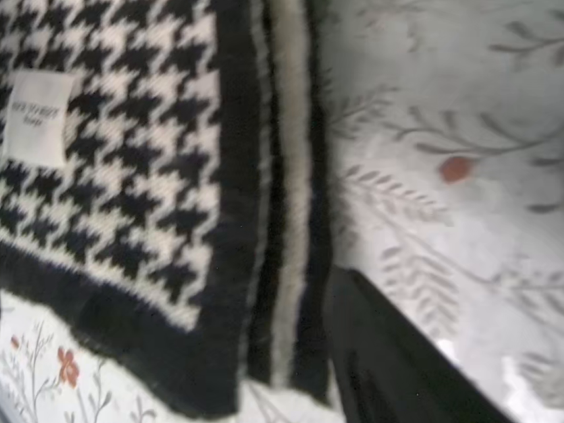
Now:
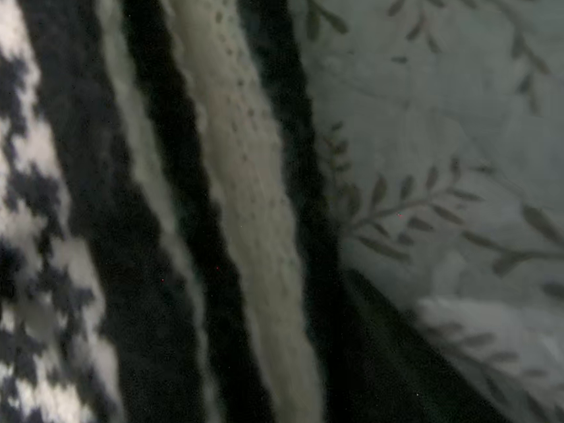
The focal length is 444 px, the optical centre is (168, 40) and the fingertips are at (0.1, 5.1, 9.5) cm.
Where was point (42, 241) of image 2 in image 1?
[180, 85]
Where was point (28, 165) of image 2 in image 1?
[188, 41]
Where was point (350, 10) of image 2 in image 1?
[342, 12]
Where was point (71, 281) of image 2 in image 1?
[195, 100]
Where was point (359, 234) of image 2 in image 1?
[333, 128]
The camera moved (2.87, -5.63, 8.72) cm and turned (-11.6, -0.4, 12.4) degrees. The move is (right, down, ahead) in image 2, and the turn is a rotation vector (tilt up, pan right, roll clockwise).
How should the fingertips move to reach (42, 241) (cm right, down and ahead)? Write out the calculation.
Match in image 1: (180, 85)
Lens distortion: small
With the camera's turn undone = (180, 85) rotated by (11.6, 0.4, -12.4) degrees = (183, -8)
Shift in y = -8 - 241 = -249 px
Pixels from centre = -8 - 40 = -48 px
Depth = (focal length * move down - pixels from centre * move ahead) / shift = (444 * (-5.63) - (-48) * 8.72) / (-249) = (-2499.72 - (-418.56)) / (-249) = -2081.16 / (-249) = 8.4 cm
Right of the camera ~ -2.4 cm
Down from the camera ~ 3.5 cm
From the fingertips = (right, down, depth) - fingertips = (-2.4, 3.5, 8.4) - (0.1, 5.1, 9.5) = (-2.5, -1.6, -1.1) cm
Would closing now pinch that exact spot? no
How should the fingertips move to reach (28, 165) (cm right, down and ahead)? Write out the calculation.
Match in image 1: (188, 41)
Lens distortion: small
With the camera's turn undone = (188, 41) rotated by (11.6, 0.4, -12.4) degrees = (181, -54)
Shift in y = -54 - 165 = -219 px
Pixels from centre = -54 - 40 = -94 px
Depth = (focal length * move down - pixels from centre * move ahead) / shift = (444 * (-5.63) - (-94) * 8.72) / (-219) = (-2499.72 - (-819.68)) / (-219) = -1680.04 / (-219) = 7.7 cm
Right of the camera ~ -2.4 cm
Down from the camera ~ 2.0 cm
From the fingertips = (right, down, depth) - fingertips = (-2.4, 2.0, 7.7) - (0.1, 5.1, 9.5) = (-2.5, -3.1, -1.8) cm
Would closing now pinch that exact spot? no
